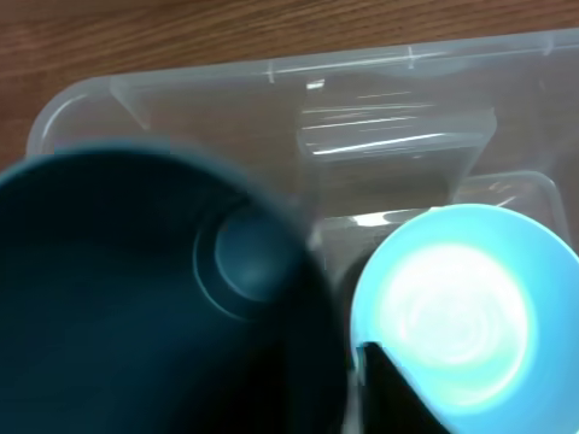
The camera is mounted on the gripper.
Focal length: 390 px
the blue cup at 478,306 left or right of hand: right
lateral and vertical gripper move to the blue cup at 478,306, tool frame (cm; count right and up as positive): (8.4, -6.5)
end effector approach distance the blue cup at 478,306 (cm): 9.9
